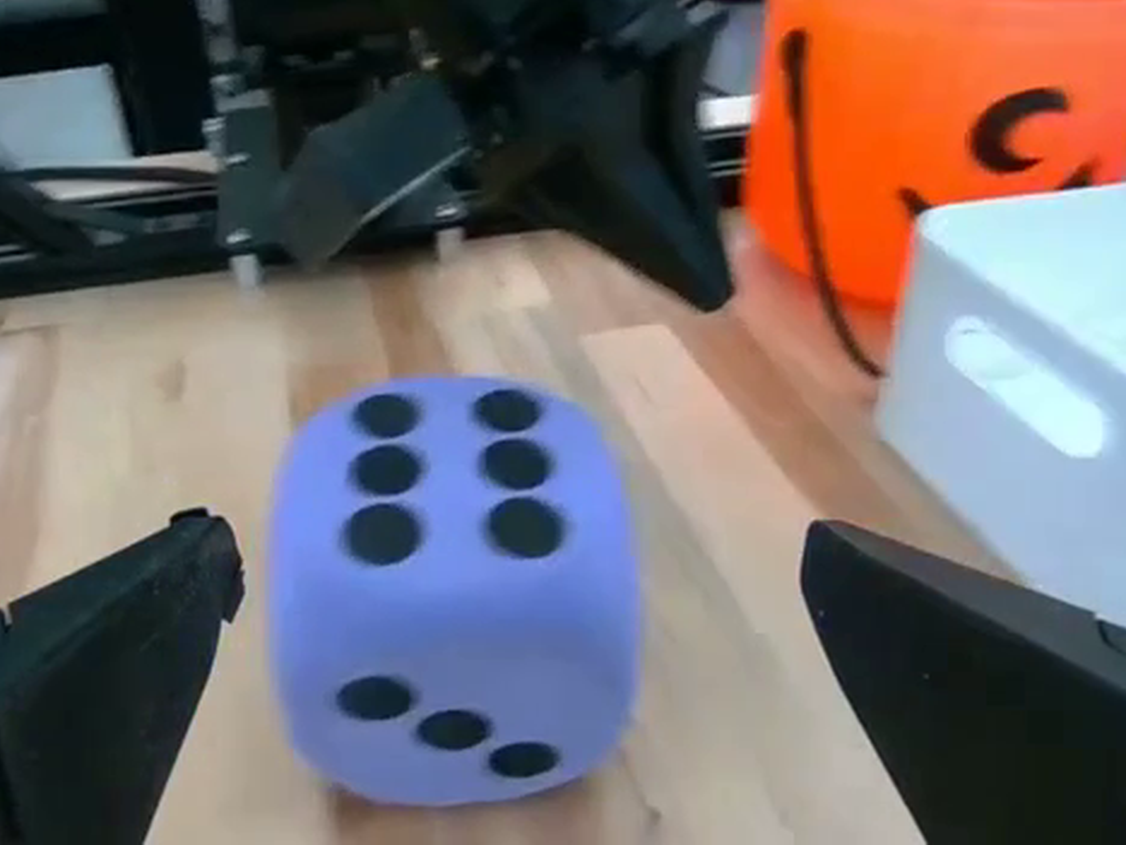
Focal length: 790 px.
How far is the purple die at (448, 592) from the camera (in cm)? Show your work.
True span ≈ 7.5 cm
Opposite edges: (270, 592), (636, 592)
Span in pixels = 636 - 270 = 366 px
Depth = focal length × true span / span in pixels = 790 × 7.5 / 366 = 16.2 cm
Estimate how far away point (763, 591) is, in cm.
24.5
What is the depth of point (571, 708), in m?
0.168
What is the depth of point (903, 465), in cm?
28.7
